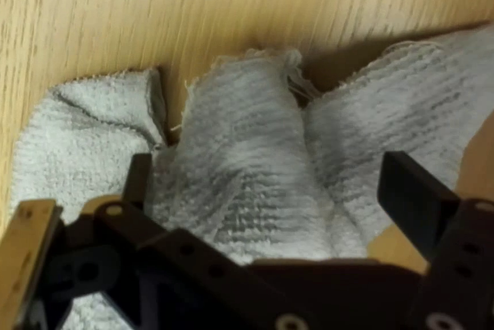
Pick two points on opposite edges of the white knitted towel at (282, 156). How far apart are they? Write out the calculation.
True size ≈ 24.6 cm
Edge pixels: (12, 188), (472, 134)
Apparent size = √((472 - 12)² + (188 - 134)²) = 463 px
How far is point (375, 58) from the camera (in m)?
0.226
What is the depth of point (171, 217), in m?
0.176
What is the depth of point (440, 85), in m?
0.200
